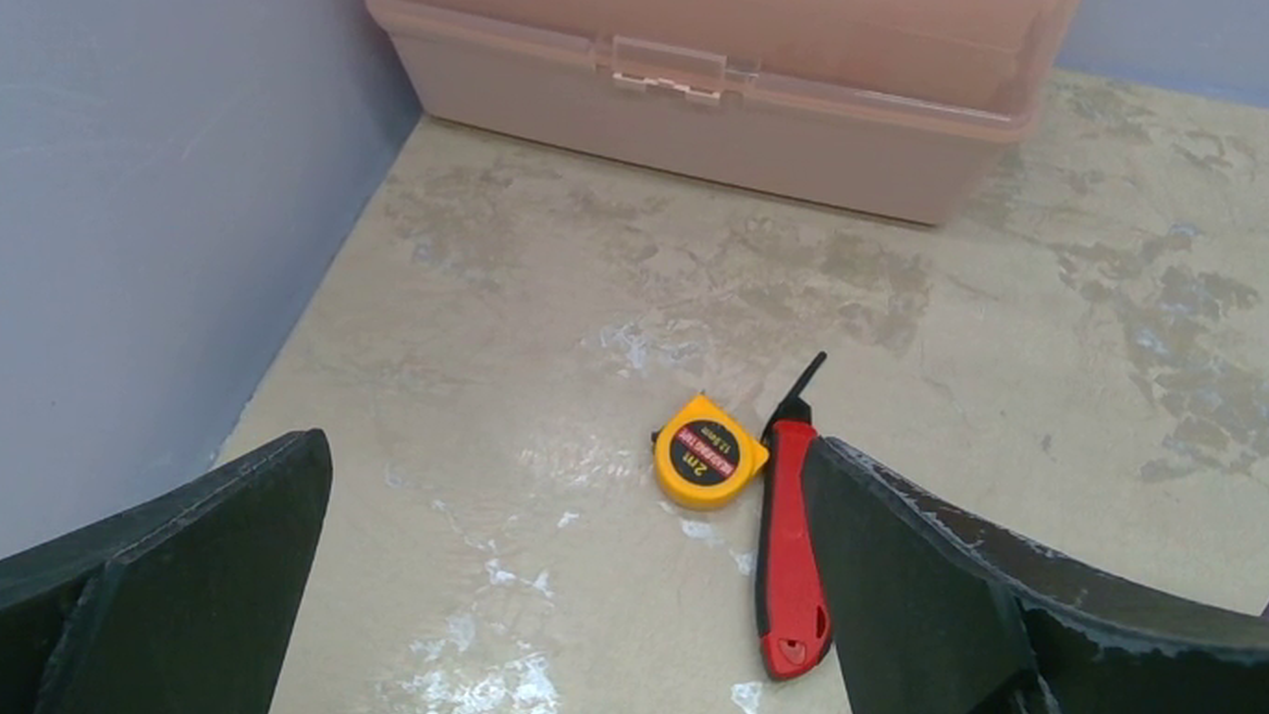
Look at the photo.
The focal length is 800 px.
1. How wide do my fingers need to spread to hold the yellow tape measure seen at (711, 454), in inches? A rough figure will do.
2 in.
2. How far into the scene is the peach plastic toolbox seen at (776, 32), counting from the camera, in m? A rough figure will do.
0.45 m.
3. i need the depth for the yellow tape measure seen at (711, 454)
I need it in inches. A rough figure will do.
18 in.
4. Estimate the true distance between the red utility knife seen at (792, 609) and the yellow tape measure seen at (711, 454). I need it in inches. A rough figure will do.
4 in.
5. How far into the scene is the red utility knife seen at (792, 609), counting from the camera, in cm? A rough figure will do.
41 cm.
